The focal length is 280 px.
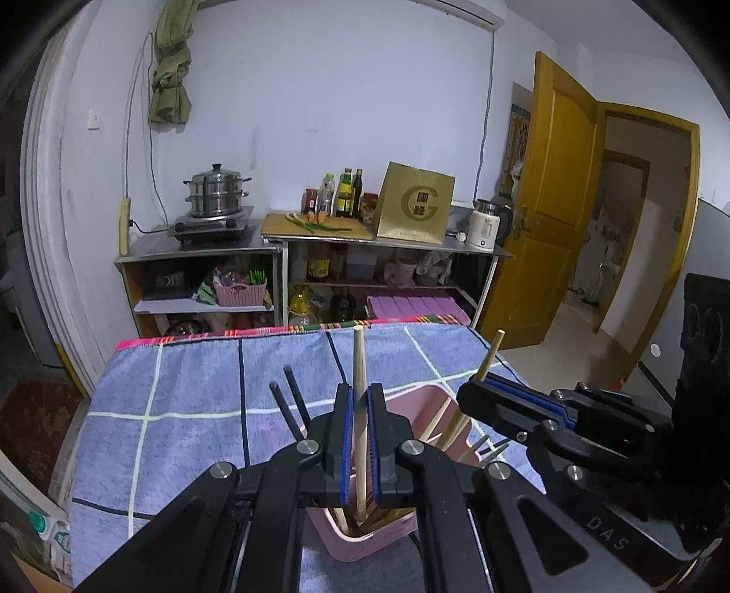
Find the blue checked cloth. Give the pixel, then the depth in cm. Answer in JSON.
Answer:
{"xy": [191, 402], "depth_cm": 34.7}

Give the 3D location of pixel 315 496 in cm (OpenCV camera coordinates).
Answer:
(-1.3, 5.0, 6.7)

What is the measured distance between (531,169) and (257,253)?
1.40 meters

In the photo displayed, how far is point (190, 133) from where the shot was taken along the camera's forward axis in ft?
3.25

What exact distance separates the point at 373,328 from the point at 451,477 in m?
0.49

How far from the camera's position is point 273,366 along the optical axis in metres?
0.44

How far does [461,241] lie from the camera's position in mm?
1285

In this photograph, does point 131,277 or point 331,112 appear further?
point 331,112

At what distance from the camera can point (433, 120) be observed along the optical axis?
1.23m

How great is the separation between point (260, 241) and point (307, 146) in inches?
24.31

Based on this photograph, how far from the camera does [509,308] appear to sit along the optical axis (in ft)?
5.12

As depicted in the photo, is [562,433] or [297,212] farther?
[297,212]

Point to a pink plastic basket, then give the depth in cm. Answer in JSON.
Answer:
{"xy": [424, 396], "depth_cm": 26.8}

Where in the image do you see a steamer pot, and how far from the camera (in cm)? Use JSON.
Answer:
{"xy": [216, 192], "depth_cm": 94.7}

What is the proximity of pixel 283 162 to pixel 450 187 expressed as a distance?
0.82 m

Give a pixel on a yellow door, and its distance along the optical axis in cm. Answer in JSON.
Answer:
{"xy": [547, 192], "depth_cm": 119.3}

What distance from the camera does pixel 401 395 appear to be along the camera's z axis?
250 mm

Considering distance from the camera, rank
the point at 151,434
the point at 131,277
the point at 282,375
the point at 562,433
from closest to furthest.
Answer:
the point at 562,433 → the point at 151,434 → the point at 282,375 → the point at 131,277

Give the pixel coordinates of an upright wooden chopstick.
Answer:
(358, 360)

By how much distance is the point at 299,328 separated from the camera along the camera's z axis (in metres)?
0.55

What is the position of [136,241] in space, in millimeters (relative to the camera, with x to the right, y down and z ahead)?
(-1024, -351, 934)

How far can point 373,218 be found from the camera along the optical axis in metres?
1.22
